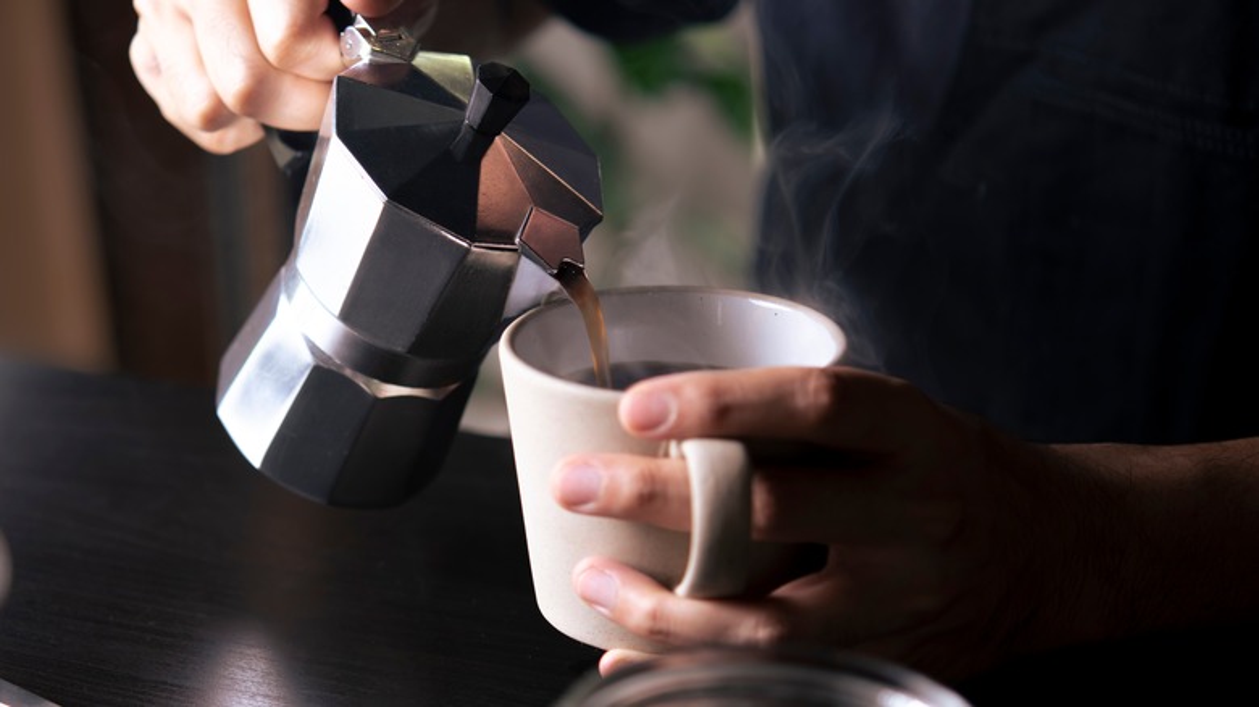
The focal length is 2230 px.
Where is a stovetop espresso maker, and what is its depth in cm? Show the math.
Location: (405, 270)
Edges: (299, 493), (497, 66)
Apparent size = sqrt((497 - 299)**2 + (493 - 66)**2) = 471 px
Actual size ~ 14.1 cm
Distance = focal length * actual size / apparent size = 2230 * 14.1 / 471 = 66.8 cm
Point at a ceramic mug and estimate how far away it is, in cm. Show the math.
Location: (599, 430)
Edges: (583, 640), (693, 288)
Apparent size = sqrt((693 - 583)**2 + (640 - 288)**2) = 369 px
Actual size ~ 10.1 cm
Distance = focal length * actual size / apparent size = 2230 * 10.1 / 369 = 61.0 cm
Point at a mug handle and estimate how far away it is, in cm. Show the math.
Location: (717, 517)
Edges: (717, 439), (717, 596)
Apparent size = 596 - 439 = 157 px
Actual size ~ 3.9 cm
Distance = focal length * actual size / apparent size = 2230 * 3.9 / 157 = 55.4 cm
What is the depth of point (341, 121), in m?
0.654
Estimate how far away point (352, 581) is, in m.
0.726
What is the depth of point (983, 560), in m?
0.641
